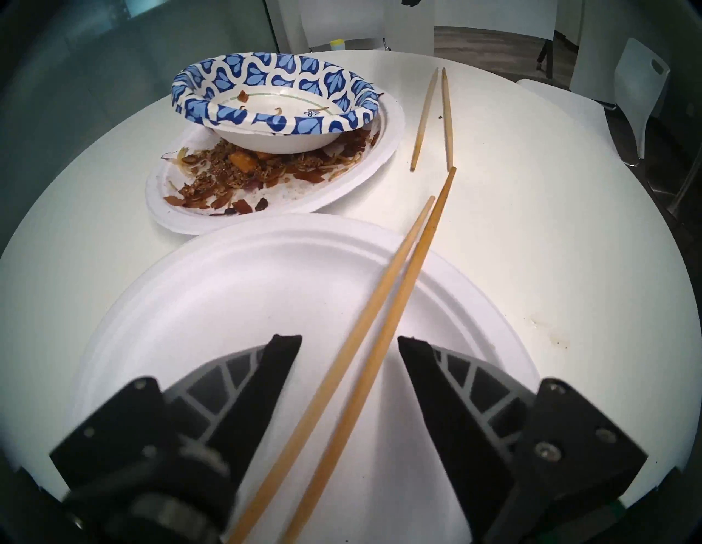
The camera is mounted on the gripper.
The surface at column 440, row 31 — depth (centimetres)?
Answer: The depth is 283.4 cm.
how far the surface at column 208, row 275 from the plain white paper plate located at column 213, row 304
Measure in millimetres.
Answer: Roughly 20 mm.
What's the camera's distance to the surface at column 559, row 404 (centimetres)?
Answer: Maybe 6.3 cm.
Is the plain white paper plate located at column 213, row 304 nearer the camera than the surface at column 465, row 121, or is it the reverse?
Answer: Going with the plain white paper plate located at column 213, row 304.
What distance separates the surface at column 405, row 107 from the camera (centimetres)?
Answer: 27.9 cm or so.
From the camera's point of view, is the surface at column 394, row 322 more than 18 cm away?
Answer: no
